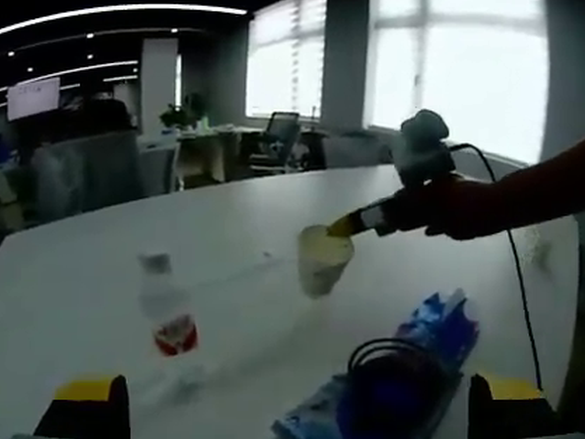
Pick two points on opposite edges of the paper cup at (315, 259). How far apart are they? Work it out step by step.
Real size ≈ 6.1 cm
Edges: (298, 251), (342, 273)
Apparent size = sqrt((342 - 298)^2 + (273 - 251)^2) = 49 px
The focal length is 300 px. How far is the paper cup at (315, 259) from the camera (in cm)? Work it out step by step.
Distance from the camera = focal length * real size / apparent size = 300 * 6.1 / 49 = 37.3 cm
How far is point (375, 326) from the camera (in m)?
0.425
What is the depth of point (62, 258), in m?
0.553
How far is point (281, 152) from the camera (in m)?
2.769
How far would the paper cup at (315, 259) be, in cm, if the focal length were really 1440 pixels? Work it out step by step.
Distance from the camera = focal length * real size / apparent size = 1440 * 6.1 / 49 = 179.3 cm
